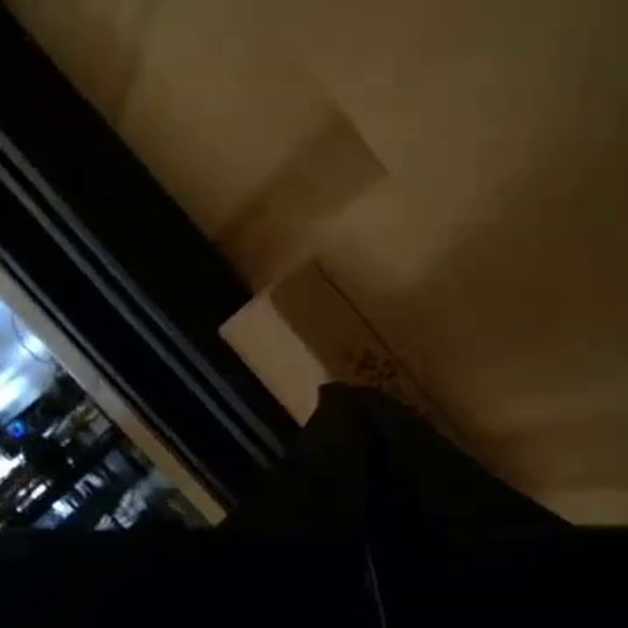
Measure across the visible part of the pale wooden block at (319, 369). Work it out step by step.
Physical size ~ 2.5 cm
Edges: (281, 402), (371, 326)
Size in the image = sqrt((371 - 281)**2 + (402 - 326)**2) = 118 px
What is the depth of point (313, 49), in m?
0.079
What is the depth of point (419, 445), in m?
0.079
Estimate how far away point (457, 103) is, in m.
0.071
